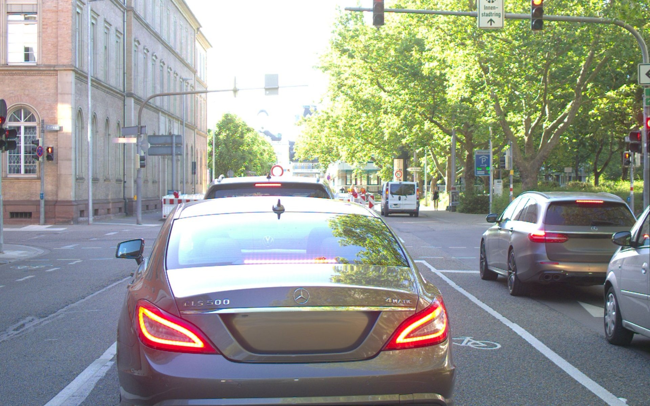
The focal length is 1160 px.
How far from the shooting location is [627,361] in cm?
1033

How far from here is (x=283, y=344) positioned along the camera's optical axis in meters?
5.69

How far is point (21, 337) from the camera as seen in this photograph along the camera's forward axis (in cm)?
1202

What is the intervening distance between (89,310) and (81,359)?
4.17m

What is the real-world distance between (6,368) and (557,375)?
15.2 feet

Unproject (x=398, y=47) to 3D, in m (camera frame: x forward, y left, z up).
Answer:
(73.21, -4.75, 9.47)

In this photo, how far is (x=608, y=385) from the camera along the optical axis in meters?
8.99

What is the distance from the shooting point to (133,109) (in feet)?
185

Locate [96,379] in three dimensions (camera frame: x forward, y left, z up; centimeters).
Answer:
(920, 180, -142)

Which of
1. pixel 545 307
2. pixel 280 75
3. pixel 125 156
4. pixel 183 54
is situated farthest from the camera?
pixel 183 54

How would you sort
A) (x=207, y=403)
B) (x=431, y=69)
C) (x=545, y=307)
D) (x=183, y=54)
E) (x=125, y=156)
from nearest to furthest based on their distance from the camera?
(x=207, y=403), (x=545, y=307), (x=125, y=156), (x=431, y=69), (x=183, y=54)

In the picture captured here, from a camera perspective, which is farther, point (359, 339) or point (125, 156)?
point (125, 156)

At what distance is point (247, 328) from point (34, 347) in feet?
19.7

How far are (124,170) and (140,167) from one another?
308 centimetres

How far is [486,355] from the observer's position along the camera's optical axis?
10546 millimetres

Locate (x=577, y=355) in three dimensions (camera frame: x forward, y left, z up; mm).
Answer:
(10718, -2351, -1439)

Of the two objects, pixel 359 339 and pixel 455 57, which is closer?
pixel 359 339

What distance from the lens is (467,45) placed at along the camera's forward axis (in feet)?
155

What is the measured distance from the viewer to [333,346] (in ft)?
19.0

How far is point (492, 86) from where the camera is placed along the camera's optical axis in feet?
174

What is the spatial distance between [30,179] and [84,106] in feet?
11.3

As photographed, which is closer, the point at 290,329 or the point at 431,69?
the point at 290,329

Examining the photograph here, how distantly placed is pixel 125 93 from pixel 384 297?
4899 cm
